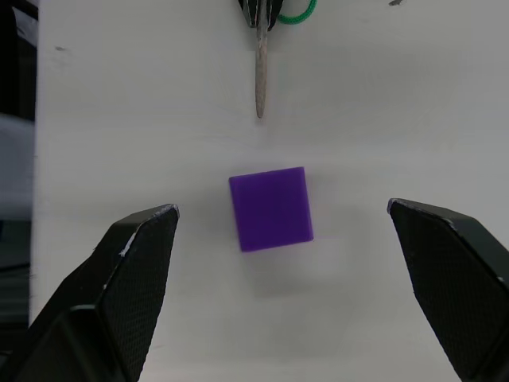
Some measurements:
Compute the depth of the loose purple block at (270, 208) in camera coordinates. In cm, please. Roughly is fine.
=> approx. 12 cm
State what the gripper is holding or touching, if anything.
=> The gripper isn't holding anything.
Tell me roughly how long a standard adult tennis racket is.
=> A standard adult tennis racket is about 27 inches (69 cm) long.
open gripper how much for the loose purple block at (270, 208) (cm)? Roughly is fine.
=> approx. 3 cm
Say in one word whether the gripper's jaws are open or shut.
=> Open
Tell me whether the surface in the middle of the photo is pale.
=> Yes, it is pale.
